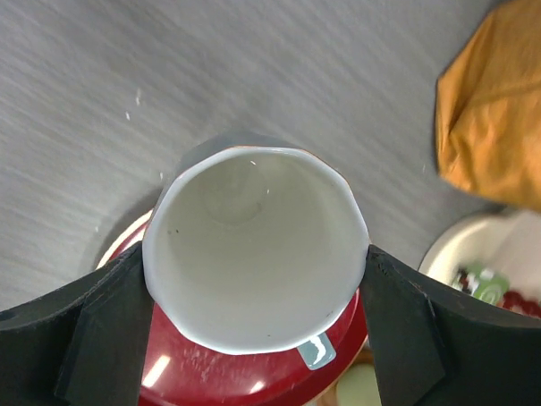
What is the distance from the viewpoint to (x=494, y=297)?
43.0cm

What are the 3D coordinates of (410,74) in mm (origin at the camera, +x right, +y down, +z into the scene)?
(137, -125, 342)

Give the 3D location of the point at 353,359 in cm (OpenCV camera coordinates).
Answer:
(9.8, 18.4, 40.8)

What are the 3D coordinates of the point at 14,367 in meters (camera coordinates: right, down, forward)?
(-0.043, 0.028, 0.058)

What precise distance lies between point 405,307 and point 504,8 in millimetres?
363

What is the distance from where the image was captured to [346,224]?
0.454ft

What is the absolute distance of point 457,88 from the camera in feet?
1.14

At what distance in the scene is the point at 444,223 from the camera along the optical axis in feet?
1.37

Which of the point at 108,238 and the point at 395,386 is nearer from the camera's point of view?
the point at 395,386

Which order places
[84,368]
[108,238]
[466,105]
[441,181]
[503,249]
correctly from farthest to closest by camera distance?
[503,249] → [441,181] → [466,105] → [108,238] → [84,368]

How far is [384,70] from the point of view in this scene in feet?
1.09

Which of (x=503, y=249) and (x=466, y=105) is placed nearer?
(x=466, y=105)

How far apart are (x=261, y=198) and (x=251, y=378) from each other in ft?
0.89

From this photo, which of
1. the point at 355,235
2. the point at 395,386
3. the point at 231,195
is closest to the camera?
the point at 395,386

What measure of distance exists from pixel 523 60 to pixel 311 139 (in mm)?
185

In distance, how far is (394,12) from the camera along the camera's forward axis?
0.32m

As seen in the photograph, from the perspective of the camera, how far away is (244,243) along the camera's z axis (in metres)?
0.20

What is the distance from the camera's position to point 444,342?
0.08 metres

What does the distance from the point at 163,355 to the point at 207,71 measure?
0.925 feet

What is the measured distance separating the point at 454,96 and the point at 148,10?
29.0 cm

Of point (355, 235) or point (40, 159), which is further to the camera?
point (40, 159)

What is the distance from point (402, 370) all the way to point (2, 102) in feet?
1.01

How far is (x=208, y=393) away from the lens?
1.288ft
